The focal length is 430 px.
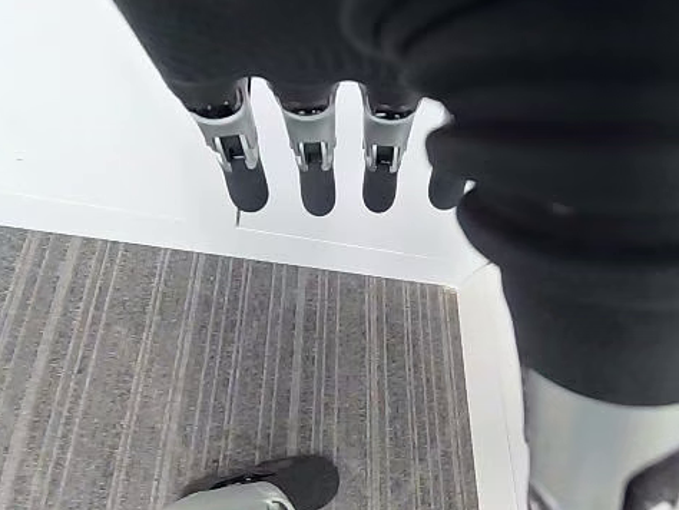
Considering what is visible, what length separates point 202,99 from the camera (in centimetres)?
11.7

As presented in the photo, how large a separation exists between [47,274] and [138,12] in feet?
2.115

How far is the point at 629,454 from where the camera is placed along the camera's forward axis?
6.1 centimetres

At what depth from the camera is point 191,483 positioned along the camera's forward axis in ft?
1.809

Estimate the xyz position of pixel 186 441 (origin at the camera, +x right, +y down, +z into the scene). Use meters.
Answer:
(-0.186, 0.231, 0.573)

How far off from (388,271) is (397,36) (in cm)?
66.1

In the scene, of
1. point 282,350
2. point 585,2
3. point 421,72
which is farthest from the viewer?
point 282,350

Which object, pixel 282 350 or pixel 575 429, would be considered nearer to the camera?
pixel 575 429

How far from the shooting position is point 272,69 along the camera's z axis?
0.278 feet

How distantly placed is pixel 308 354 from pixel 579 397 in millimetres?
609

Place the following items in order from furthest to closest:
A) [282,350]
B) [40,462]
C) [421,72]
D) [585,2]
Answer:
1. [282,350]
2. [40,462]
3. [421,72]
4. [585,2]

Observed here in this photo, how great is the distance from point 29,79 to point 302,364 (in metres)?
0.446

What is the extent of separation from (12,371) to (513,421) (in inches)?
24.43

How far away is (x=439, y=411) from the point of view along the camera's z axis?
0.651m

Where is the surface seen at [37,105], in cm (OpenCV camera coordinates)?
(-25.0, -12.6, 39.3)

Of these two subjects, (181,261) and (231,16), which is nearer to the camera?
(231,16)

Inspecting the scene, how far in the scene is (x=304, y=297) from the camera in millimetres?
687

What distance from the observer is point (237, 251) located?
2.237ft

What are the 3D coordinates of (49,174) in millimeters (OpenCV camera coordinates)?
(-306, -87, 501)

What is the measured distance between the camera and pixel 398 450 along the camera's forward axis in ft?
2.027

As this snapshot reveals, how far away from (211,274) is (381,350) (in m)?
0.280

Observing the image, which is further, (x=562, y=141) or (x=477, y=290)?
(x=477, y=290)

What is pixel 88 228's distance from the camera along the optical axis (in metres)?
0.634
